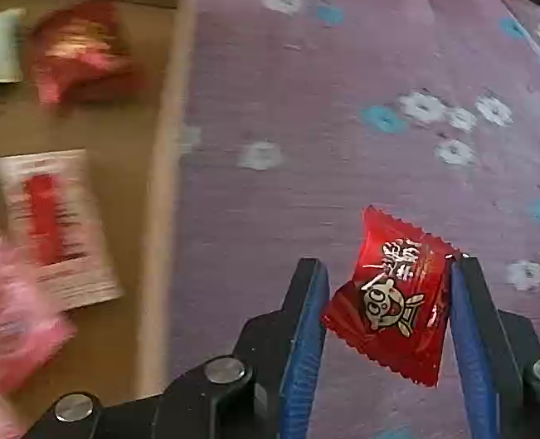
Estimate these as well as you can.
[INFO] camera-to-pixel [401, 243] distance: 5.0 inches
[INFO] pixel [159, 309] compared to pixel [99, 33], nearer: Pixel [159, 309]
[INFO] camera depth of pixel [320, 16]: 12.2 inches
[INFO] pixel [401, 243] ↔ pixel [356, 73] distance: 7.3 inches
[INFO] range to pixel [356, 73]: 11.3 inches
